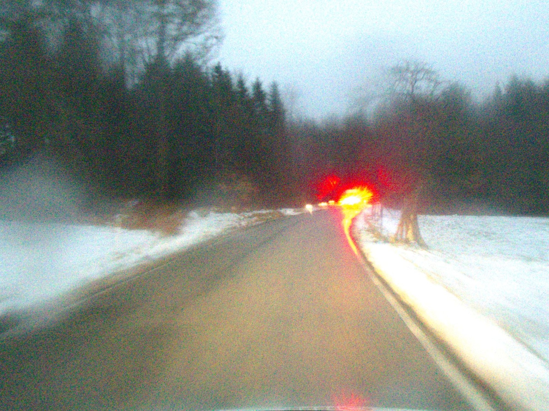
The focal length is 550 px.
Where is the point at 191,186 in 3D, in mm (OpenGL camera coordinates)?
(-10410, 2243, -69941)

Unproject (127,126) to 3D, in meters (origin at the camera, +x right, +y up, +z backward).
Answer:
(-15.83, 8.16, -60.33)

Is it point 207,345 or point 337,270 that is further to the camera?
point 337,270

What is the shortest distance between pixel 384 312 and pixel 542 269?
9.62 metres

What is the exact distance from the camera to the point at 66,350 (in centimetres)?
634

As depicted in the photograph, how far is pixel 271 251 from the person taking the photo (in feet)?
56.0

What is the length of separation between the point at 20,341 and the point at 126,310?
172cm

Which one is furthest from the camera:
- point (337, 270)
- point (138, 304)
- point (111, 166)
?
point (111, 166)

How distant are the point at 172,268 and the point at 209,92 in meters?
61.3

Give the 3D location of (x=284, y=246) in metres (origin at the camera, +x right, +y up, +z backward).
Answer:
(0.35, -1.28, -18.22)

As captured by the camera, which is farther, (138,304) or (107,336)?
(138,304)

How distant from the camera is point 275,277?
36.7 ft

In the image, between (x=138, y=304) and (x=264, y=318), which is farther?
(x=138, y=304)

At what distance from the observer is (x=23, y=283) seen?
44.6 ft

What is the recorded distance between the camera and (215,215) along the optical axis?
140 feet

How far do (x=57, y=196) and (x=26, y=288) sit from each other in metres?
36.5

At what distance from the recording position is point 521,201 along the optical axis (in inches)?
2557

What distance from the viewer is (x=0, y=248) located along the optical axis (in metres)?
22.3

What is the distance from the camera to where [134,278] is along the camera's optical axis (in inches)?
510

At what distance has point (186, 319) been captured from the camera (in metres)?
7.48

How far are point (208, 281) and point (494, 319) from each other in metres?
5.68

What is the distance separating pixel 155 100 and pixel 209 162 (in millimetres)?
12529

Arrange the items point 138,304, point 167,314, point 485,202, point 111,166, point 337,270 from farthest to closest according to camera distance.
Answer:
point 485,202 → point 111,166 → point 337,270 → point 138,304 → point 167,314
